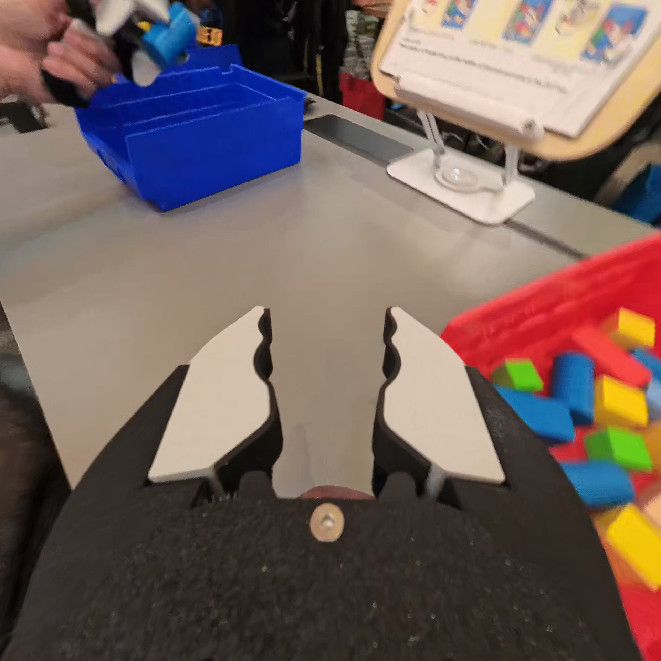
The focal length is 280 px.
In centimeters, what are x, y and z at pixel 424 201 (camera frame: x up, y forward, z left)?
(21.3, 45.9, -15.5)

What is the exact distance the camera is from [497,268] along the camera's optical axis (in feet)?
1.209

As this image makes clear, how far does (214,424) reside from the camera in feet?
0.233

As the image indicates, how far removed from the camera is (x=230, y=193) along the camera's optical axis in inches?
17.65

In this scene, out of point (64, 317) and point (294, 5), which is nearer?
point (64, 317)

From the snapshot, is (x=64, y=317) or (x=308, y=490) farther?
(x=64, y=317)

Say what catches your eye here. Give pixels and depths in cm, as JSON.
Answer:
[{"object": "red bin", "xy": [558, 307], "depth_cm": 25.1}, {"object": "blue cylinder", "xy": [170, 34], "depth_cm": 30.6}, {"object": "picture card", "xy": [518, 53], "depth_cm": 31.5}, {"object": "blue bin", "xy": [200, 125], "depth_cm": 36.1}, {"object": "white stand", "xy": [461, 182], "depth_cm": 48.3}, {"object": "grey table", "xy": [214, 268], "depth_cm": 34.6}]

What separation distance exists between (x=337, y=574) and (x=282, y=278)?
1.048ft

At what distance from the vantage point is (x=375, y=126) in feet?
2.114

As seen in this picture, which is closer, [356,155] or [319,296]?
[319,296]

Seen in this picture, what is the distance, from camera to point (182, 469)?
0.201ft

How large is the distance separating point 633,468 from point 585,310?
6.06 inches

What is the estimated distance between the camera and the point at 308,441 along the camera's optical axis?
23.0 centimetres

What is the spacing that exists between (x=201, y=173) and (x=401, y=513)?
486 mm

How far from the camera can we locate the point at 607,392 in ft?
0.759

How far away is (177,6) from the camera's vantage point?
307mm

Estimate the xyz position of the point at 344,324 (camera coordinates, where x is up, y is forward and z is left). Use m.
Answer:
(0.007, 0.304, -0.015)

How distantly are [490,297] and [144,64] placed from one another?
0.510 meters
